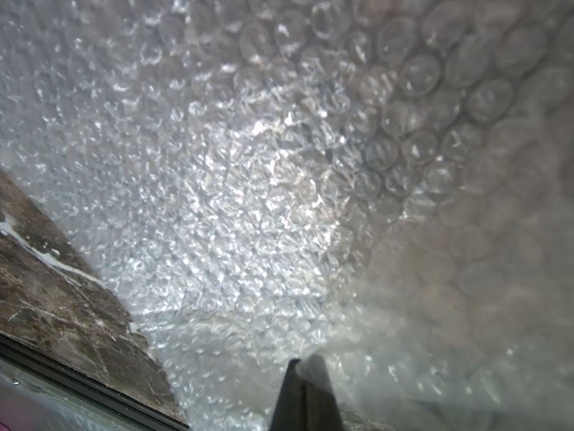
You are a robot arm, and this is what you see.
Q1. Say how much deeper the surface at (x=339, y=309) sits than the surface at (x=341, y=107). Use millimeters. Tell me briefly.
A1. The surface at (x=339, y=309) is farther by 38mm.

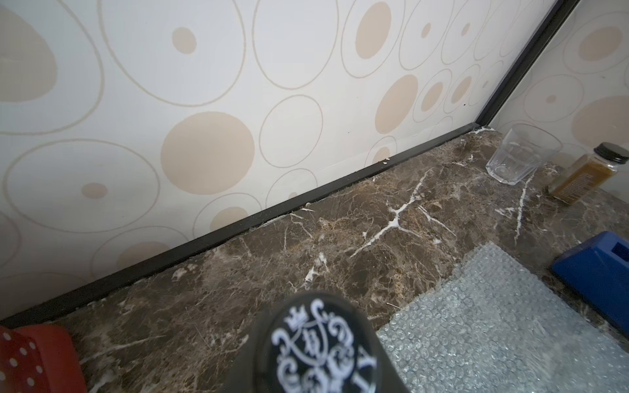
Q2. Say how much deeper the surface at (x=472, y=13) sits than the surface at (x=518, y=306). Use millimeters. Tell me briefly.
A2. The surface at (x=472, y=13) is farther by 77mm.

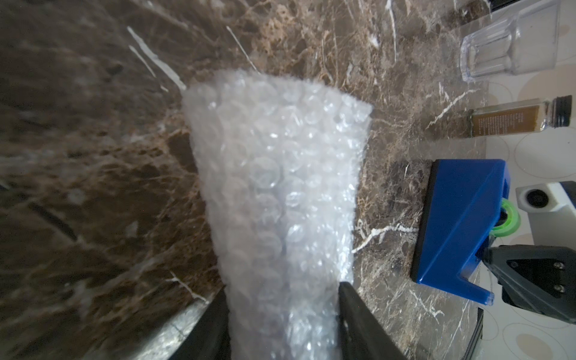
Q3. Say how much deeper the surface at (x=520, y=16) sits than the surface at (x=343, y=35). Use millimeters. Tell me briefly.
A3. The surface at (x=520, y=16) is farther by 120mm.

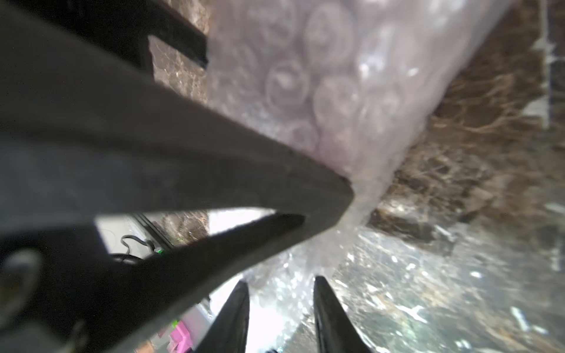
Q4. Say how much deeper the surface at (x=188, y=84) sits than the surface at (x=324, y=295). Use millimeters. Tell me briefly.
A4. The surface at (x=188, y=84) is farther by 86mm.

